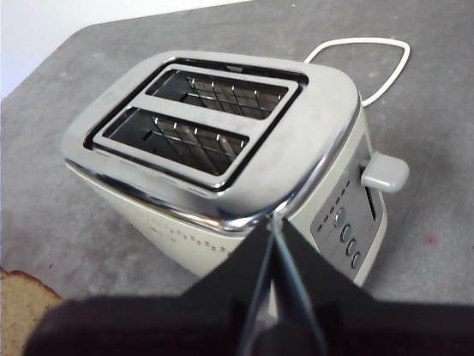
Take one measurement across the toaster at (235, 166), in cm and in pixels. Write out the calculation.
Actual span ≈ 27.3 cm
Opposite edges: (62, 153), (405, 179)
Span in the image = √((405 − 62)² + (179 − 153)²) = 344 px
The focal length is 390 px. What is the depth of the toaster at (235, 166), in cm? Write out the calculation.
Distance = focal length × actual span ÷ span in the image = 390 × 27.3 ÷ 344 = 31.0 cm
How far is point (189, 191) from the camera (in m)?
0.245
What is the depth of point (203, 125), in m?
0.289
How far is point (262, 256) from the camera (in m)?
0.099
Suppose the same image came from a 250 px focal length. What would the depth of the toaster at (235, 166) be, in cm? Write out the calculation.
Distance = focal length × actual span ÷ span in the image = 250 × 27.3 ÷ 344 = 19.8 cm
